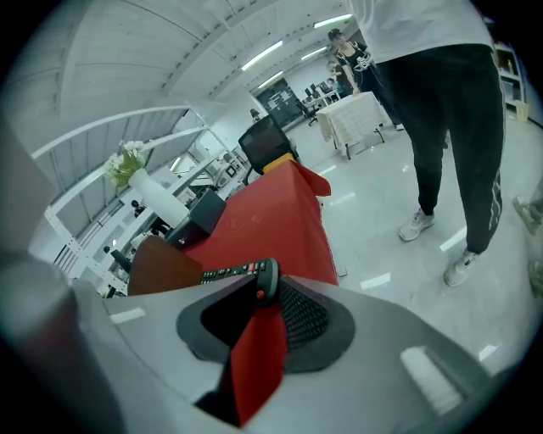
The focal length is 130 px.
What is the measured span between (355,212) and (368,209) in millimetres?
113

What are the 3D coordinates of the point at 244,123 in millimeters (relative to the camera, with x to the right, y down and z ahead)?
(-969, -3555, 4505)

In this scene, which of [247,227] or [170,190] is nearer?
[247,227]

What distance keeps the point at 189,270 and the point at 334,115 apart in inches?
67.61

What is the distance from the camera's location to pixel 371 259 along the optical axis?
66.3cm

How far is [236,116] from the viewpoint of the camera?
14.215ft

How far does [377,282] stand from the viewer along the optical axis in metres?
0.555

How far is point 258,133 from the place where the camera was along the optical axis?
1240 mm

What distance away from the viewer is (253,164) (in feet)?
4.480

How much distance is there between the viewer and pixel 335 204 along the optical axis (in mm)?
1147

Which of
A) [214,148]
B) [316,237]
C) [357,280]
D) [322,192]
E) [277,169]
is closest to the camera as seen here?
[316,237]

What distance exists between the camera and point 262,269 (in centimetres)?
13.7

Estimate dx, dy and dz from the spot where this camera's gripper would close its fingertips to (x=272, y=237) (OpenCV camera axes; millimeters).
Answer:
(12, -16, 74)

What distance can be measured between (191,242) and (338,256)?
897mm

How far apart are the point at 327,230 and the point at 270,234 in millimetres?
975

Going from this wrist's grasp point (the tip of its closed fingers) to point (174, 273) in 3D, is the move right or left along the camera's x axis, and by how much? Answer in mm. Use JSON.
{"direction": "left", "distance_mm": 161}

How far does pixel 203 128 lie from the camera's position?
1.475 metres

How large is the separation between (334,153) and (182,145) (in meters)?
2.193

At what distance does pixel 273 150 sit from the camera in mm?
1260

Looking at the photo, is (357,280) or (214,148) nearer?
(357,280)

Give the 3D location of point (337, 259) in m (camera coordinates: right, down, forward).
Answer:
(0.481, 0.337, 0.814)

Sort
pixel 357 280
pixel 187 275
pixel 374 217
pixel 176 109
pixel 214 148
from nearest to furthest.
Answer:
pixel 187 275
pixel 357 280
pixel 374 217
pixel 176 109
pixel 214 148

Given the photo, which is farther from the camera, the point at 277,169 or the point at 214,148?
the point at 214,148

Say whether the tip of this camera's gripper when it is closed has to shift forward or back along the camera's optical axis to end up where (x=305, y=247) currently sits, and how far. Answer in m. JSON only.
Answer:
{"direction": "forward", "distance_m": 0.032}

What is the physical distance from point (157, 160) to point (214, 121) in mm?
4580

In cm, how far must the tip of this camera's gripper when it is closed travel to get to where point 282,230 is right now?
8.2

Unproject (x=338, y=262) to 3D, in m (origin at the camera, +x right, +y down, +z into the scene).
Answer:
(0.480, 0.350, 0.798)
